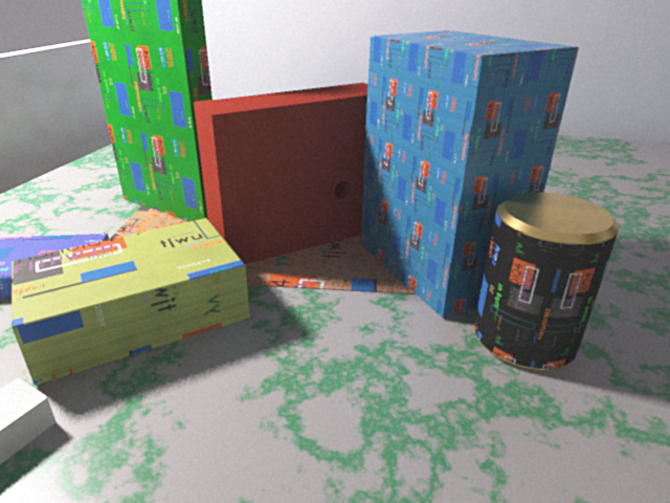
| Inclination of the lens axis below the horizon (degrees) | 29 deg |
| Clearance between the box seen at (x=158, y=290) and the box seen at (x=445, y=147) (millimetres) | 145 millimeters |
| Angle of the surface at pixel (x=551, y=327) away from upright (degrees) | 0 deg |
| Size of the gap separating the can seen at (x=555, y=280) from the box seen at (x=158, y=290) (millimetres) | 181 millimeters |
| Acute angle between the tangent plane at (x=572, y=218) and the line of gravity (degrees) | 90 deg |
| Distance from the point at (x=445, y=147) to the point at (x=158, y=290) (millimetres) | 234 millimeters |
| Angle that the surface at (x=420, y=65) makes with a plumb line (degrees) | 0 deg |
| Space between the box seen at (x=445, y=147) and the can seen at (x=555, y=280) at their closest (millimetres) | 10 millimeters |
